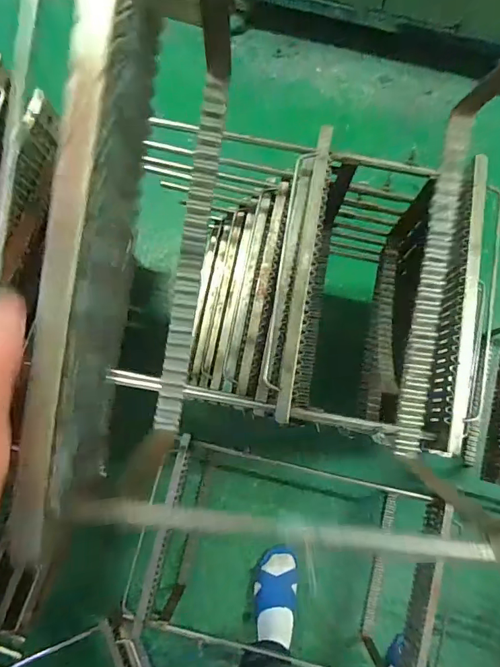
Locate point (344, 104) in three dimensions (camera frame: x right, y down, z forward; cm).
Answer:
(28.7, -69.1, 135.3)

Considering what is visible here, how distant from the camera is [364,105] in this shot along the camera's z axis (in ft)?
4.392

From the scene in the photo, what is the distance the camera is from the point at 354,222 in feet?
2.735

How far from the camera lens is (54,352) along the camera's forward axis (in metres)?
0.239

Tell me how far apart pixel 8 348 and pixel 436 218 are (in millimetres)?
415

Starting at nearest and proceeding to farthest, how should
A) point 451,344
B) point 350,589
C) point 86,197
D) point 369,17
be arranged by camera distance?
point 86,197 → point 451,344 → point 350,589 → point 369,17

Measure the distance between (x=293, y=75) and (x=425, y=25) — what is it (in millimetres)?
383

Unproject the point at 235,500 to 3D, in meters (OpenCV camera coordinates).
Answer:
(-0.036, 0.431, 1.113)

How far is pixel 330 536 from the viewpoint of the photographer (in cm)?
110.6

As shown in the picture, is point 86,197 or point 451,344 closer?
point 86,197

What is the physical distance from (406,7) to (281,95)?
40.1cm

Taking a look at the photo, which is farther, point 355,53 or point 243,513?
point 355,53

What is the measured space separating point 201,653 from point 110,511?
1038mm

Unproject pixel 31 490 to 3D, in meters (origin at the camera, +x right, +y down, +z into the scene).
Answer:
(-0.120, 0.087, 0.240)

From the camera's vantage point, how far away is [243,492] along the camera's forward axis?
1.117 meters

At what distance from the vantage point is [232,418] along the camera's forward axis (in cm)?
103.1

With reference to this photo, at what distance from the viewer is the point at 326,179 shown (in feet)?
2.020

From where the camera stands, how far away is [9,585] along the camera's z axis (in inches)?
33.18

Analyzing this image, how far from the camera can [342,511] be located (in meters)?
1.110

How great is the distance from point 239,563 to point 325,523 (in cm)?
24.6

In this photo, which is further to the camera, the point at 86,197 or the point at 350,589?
the point at 350,589

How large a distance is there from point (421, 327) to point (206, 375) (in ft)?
1.481

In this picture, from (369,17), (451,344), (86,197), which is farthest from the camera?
(369,17)
